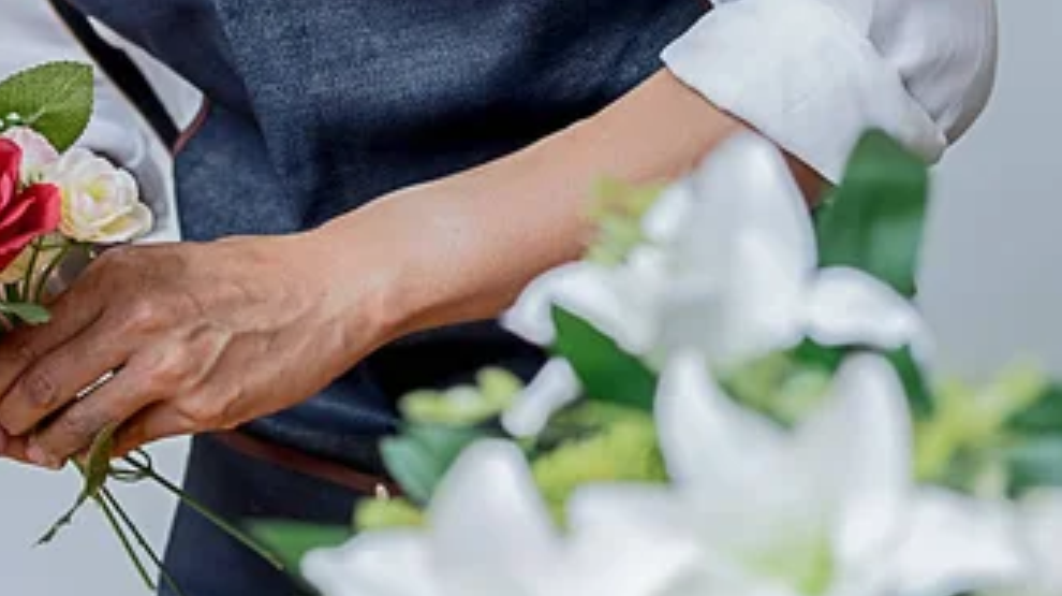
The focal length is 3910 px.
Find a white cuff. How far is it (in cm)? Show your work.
Pixel: (799, 78)
Endpoints: (693, 27), (947, 146)
Apparent size = sqrt((947 - 693)^2 + (146 - 27)^2) = 280 px
True size ≈ 12.2 cm
Distance from the camera = focal length * true size / apparent size = 3910 * 12.2 / 280 = 170.4 cm
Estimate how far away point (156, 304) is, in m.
1.63
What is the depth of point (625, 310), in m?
1.10
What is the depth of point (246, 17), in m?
1.90
